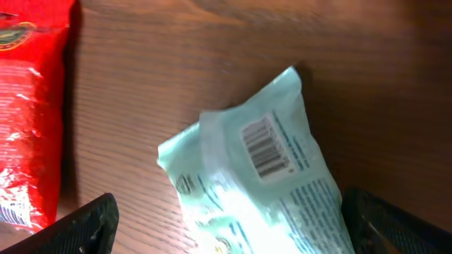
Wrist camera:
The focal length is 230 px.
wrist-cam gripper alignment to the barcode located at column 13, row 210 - 13.1 cm left, then 3.5 cm down
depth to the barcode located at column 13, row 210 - 14.1 cm
